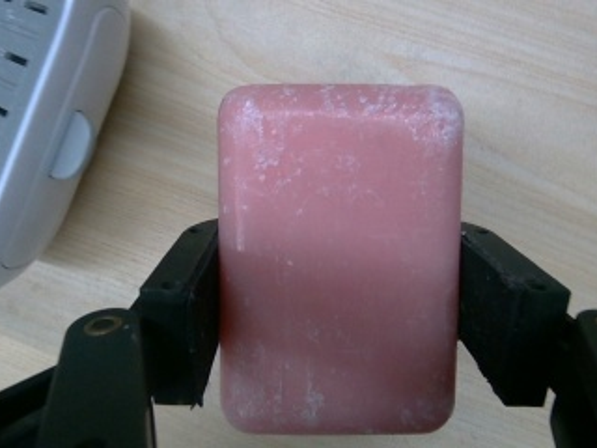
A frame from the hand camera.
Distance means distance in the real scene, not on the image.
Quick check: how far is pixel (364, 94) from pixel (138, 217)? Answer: around 11.4 centimetres
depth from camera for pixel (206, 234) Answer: around 9.0 centimetres
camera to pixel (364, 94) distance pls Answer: around 7.7 centimetres
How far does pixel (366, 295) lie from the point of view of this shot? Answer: around 7.7 centimetres
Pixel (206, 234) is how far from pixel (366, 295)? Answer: around 3.8 centimetres
